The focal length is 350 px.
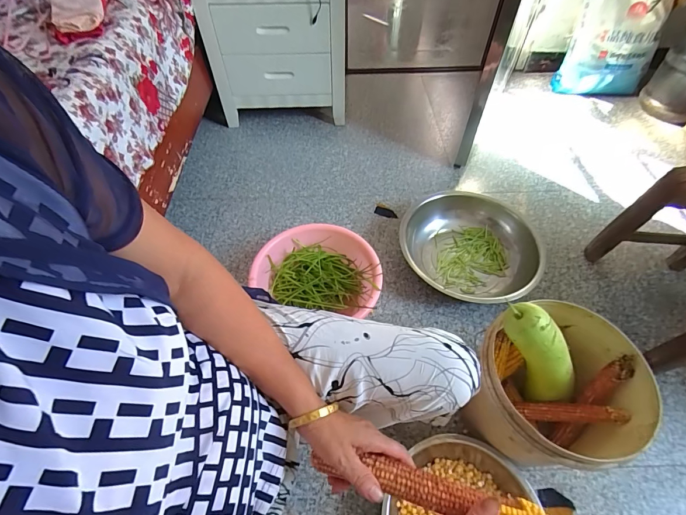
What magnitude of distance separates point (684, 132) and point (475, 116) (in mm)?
896

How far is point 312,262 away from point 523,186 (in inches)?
31.81

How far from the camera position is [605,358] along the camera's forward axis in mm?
640

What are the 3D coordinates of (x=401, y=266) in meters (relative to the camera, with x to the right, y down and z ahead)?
(0.168, 0.027, 1.001)

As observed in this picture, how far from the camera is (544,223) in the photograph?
1123 mm

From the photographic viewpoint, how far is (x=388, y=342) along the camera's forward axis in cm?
40.6

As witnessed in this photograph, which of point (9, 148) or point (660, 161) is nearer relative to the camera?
point (9, 148)

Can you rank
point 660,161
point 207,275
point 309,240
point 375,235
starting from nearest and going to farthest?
point 207,275 → point 309,240 → point 375,235 → point 660,161

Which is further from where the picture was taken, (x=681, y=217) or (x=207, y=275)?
(x=681, y=217)

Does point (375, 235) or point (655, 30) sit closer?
point (375, 235)

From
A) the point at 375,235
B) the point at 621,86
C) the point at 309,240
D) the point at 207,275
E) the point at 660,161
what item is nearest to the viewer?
the point at 207,275

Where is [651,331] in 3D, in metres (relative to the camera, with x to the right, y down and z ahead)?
(0.797, 0.190, 0.894)

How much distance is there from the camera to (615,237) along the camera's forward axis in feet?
3.10

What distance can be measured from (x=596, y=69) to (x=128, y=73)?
180.6cm

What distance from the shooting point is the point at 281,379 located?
0.37m

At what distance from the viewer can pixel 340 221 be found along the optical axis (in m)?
1.11

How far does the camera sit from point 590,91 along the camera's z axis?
5.163 feet

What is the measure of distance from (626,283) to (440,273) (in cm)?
52.8

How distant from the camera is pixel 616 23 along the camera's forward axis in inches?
56.27

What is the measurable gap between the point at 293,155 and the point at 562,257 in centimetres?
97.4

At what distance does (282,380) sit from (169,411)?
14.8 centimetres

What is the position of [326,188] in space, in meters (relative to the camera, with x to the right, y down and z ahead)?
(-0.054, -0.235, 1.180)

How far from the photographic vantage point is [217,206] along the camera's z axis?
3.742 feet
